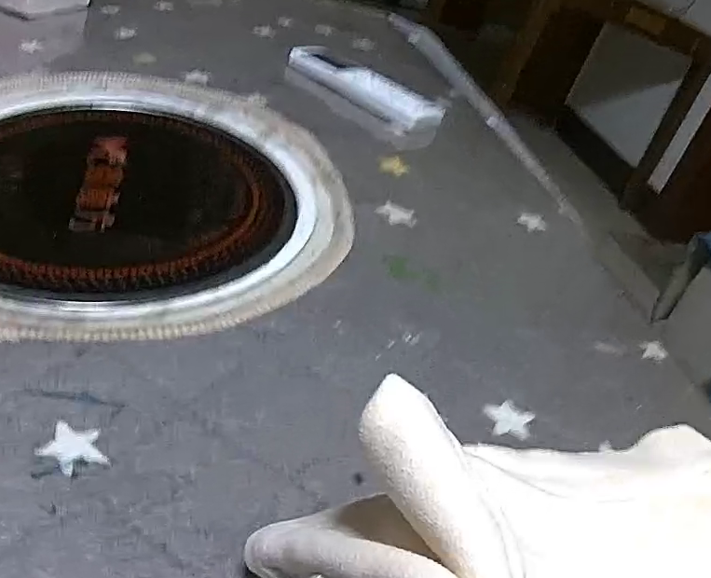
**Question:** Does the camera see pixel 461,330 at a greater distance than the star-patterned table at 159,476? Return a boolean.
**Answer:** True

**Question:** In this picture, how far from the camera is pixel 682,106? (in metres)
**Answer:** 2.27

**Question:** Is the distance from the camera to pixel 624,129 greater than the distance to pixel 539,118? Return a boolean.
**Answer:** False

**Question:** Quick one: depth of pixel 663,145? (in metres)
**Answer:** 2.37

